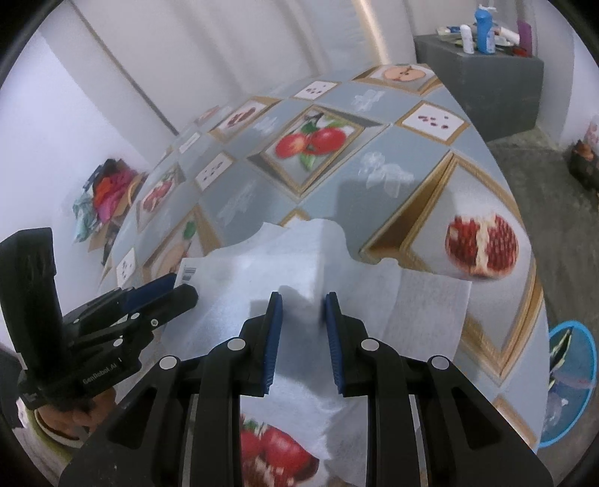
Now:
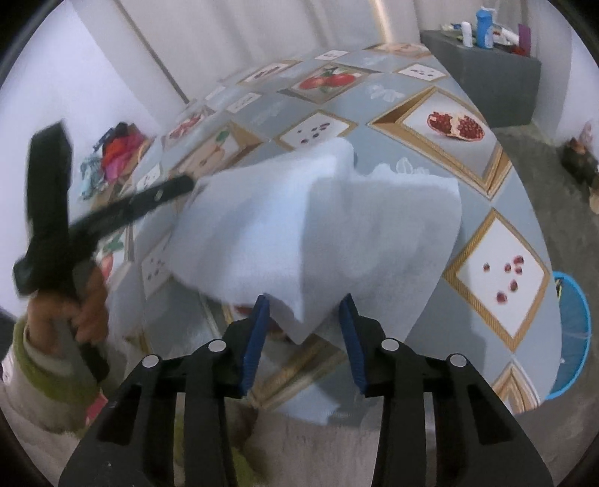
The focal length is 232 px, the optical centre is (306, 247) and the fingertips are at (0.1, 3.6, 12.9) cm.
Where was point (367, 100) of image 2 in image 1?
[362, 192]
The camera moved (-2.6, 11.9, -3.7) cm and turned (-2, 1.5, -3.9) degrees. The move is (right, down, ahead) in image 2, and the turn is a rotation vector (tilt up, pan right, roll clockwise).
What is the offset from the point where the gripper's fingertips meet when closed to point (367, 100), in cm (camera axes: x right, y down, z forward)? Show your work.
Match in image 1: (362, 192)
Lens distortion: too large to triangulate
Estimated depth ≈ 22.0 cm
Right of the camera ≈ 7.0 cm
Down from the camera ≈ -16.8 cm
Offset = (right, down, depth) - fingertips = (7.0, -16.8, 22.0) - (0.1, 3.6, 12.9) = (6.9, -20.4, 9.1) cm
Is that point where the fingertips would close? no
